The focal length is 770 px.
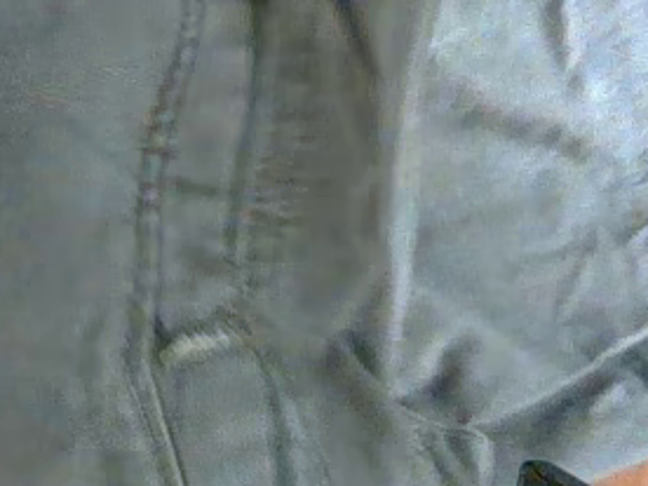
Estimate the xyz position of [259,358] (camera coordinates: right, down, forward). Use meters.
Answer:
(-0.021, 0.036, 0.239)

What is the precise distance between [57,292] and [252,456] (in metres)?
0.08

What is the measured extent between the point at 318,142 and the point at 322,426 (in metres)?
0.09

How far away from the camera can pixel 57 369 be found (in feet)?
0.74

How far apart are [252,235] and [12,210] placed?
0.243 ft

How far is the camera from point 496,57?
0.889 feet

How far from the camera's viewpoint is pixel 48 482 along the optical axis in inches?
8.95

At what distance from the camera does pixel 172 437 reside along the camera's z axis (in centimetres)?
23.2

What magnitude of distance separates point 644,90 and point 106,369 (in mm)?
216

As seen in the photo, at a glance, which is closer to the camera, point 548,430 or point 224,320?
point 224,320

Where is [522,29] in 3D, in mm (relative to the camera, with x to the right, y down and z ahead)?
(65, -72, 272)

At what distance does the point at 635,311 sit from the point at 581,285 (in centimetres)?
2.3

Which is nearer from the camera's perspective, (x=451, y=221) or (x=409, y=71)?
(x=409, y=71)

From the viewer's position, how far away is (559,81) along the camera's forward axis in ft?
0.93

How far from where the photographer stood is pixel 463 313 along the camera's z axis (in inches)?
10.72

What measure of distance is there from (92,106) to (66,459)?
0.11 meters

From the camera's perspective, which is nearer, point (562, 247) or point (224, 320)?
point (224, 320)

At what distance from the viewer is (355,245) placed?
0.24 meters

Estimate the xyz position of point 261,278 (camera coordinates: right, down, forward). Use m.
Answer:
(-0.020, 0.011, 0.240)

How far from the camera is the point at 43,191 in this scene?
221 millimetres

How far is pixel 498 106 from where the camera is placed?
0.28 m
